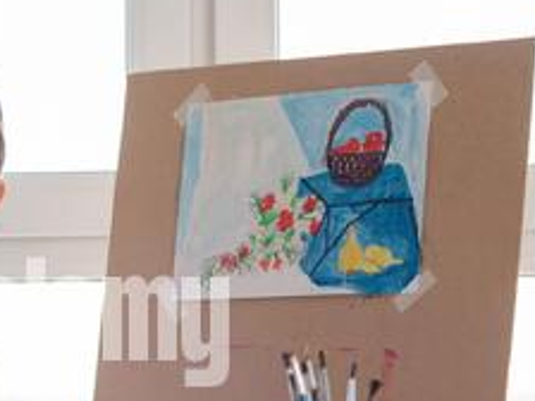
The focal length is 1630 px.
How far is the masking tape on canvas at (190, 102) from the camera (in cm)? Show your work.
Endpoints: (174, 120), (208, 88)
True span ≈ 5.4 cm
Span in the image = sqrt((208 - 174)^2 + (120 - 88)^2) = 47 px
Distance = focal length * true span / span in the image = 1630 * 5.4 / 47 = 187.3 cm
